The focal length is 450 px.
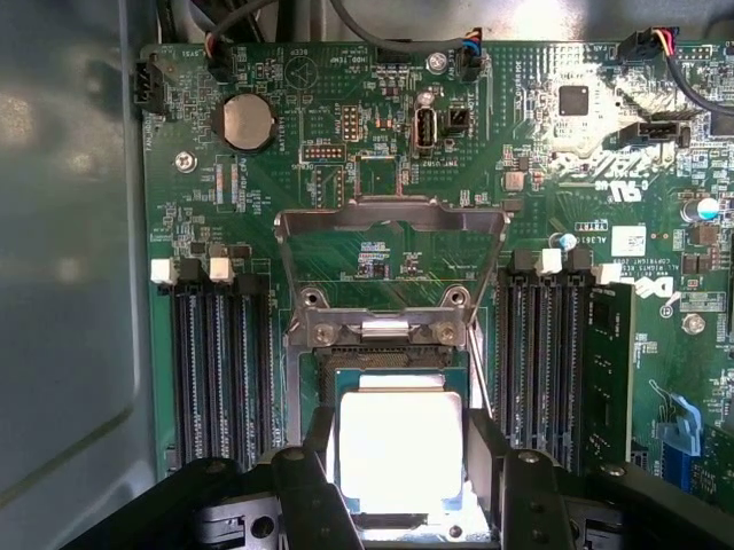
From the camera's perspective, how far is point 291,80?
0.169m

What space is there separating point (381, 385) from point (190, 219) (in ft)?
0.313

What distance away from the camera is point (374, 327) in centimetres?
16.9

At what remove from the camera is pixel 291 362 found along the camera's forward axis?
173mm

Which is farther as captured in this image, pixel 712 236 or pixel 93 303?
pixel 712 236

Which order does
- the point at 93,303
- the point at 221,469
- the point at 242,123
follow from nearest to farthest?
the point at 221,469
the point at 93,303
the point at 242,123

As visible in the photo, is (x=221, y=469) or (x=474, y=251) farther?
(x=474, y=251)

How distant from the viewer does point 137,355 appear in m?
0.169

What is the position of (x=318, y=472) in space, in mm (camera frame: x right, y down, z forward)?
(-11, 42, 99)

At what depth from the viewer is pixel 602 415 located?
0.159m

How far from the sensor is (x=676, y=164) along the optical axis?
0.171 m

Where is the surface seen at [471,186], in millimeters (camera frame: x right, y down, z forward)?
(40, -36, 172)

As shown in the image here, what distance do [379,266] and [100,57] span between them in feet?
0.388

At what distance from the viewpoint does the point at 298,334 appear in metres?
0.172

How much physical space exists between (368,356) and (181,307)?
0.073 metres

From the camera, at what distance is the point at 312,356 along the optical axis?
175 mm

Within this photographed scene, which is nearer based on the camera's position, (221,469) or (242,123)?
(221,469)

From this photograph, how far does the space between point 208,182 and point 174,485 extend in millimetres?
113

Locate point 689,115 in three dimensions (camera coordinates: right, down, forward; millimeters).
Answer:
(122, -62, 168)

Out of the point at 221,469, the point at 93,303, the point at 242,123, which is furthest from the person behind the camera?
the point at 242,123

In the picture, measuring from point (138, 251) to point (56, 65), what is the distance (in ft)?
0.217

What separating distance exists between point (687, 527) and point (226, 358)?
146 millimetres

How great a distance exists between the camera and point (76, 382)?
0.135 m
